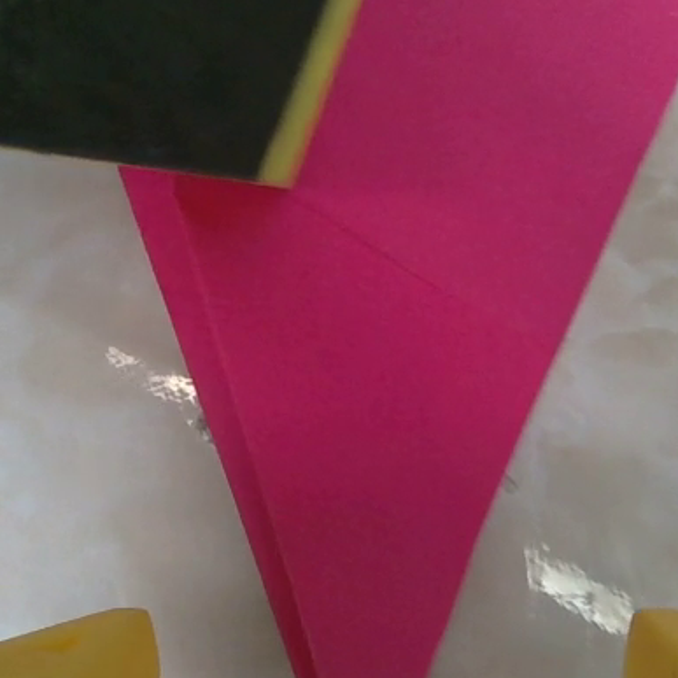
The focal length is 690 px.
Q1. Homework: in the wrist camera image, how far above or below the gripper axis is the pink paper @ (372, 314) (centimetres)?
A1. About 2.4 cm up.

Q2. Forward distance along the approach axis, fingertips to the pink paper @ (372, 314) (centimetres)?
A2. Roughly 6.2 cm ahead of the tips.

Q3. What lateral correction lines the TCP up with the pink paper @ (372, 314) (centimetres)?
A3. Best guess: 0.4 cm left.

